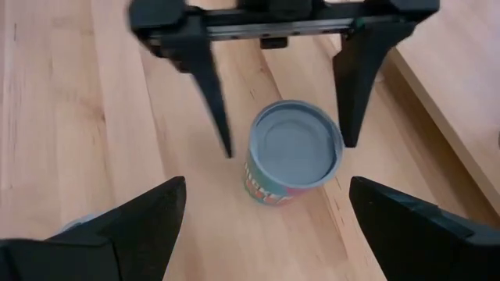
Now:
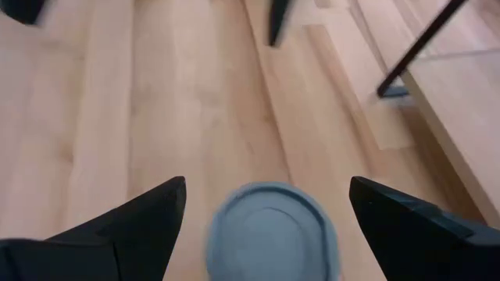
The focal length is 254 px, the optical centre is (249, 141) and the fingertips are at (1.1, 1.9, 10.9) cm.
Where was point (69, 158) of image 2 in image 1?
[101, 117]
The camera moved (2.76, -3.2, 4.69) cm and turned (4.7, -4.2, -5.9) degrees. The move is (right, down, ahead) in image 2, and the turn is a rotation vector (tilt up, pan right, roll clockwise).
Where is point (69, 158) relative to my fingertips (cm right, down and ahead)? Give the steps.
Same point in image 1: (101, 117)
Lens distortion: small
Without the rotation = (101, 117) rotated by (-4.7, 4.2, 5.9) degrees = (128, 125)
Parallax in x = 128 − 69 = 59 px
Pixels from centre = 128 − 249 = -121 px
Depth = (focal length × move right − pixels from centre × move ahead) ÷ parallax = (254 × 2.76 − (-121) × 4.69) ÷ 59 = (701.04 − (-567.49)) ÷ 59 = 1268.53 ÷ 59 = 21.5 cm
Right of the camera ≈ -15.4 cm
Down from the camera ≈ 1.5 cm
From the fingertips = (right, down, depth) − fingertips = (-15.4, 1.5, 21.5) − (1.1, 1.9, 10.9) = (-16.5, -0.4, 10.6) cm
Between the fingers? no
